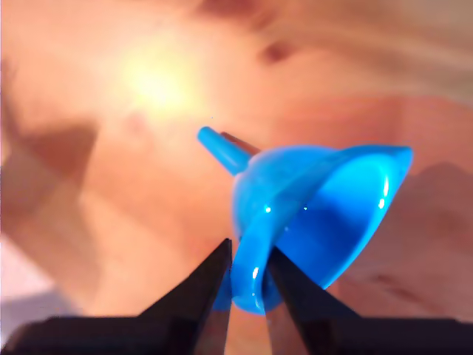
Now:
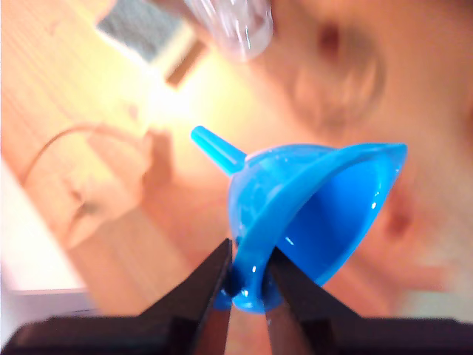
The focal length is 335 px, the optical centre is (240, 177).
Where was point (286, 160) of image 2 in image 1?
moved
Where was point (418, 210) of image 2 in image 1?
[292, 18]
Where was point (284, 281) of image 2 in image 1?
on the gripper
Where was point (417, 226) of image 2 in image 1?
[297, 38]
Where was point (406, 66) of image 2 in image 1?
out of view
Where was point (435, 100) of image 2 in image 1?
out of view
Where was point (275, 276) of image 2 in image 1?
on the gripper
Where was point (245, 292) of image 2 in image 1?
moved
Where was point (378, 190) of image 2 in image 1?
moved
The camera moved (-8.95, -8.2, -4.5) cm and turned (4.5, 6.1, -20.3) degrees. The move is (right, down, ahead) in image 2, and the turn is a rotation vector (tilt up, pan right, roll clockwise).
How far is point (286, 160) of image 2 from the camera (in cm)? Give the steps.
In image 1: it moved, so can't triangulate
Estimated depth ≈ 12.2 cm
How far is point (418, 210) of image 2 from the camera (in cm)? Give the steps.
In image 1: (292, 18)
Lens distortion: small
Without the rotation = (292, 18) rotated by (-4.5, -6.1, 20.3) degrees = (300, 71)
Disparity in y = 71 - 210 = -139 px
Pixels from centre = 71 - 177 = -106 px
Depth = (focal length * move down - pixels from centre * move ahead) / disparity = (335 * (-8.2) - (-106) * (-4.5)) / (-139) = (-2747 - 477) / (-139) = -3224 / (-139) = 23.2 cm
